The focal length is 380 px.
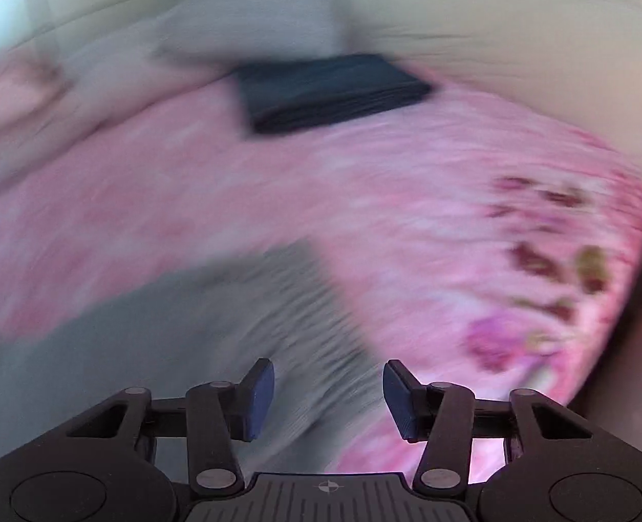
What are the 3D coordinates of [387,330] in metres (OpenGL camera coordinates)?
(0.051, -0.054, -0.288)

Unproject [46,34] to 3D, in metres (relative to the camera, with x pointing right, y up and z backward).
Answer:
(-1.501, 1.256, -1.395)

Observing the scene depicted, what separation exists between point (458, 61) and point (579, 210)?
0.441 meters

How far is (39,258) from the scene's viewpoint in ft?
1.324

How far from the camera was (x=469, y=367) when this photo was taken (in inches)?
10.31

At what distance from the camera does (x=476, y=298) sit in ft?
0.988

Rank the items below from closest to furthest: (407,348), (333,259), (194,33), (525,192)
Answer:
(407,348) < (333,259) < (525,192) < (194,33)

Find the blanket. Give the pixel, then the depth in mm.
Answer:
(431, 209), 392 mm

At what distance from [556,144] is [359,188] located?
1.084 feet

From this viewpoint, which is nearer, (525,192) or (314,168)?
(525,192)

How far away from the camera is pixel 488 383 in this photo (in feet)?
0.830

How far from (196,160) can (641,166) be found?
2.405 feet

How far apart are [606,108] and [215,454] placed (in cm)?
72.0

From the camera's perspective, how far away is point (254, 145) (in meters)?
0.535

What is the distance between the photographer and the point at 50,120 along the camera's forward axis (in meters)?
0.580

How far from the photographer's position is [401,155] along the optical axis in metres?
0.478

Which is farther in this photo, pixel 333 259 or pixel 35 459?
pixel 333 259

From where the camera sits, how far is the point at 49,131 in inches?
23.22
